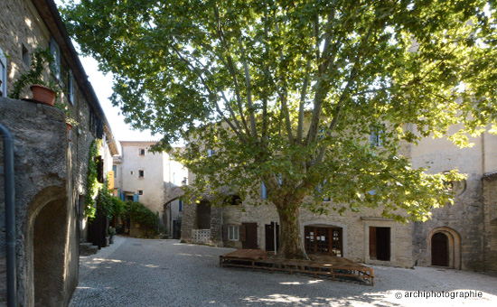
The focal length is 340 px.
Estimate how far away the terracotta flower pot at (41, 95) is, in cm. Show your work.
Edge pixels: (29, 88), (56, 96)
True size ≈ 34.5 cm
Apparent size = √((56 − 29)² + (96 − 88)²) = 28 px
Depth = focal length × true size / apparent size = 340 × 34.5 / 28 = 418.9 cm
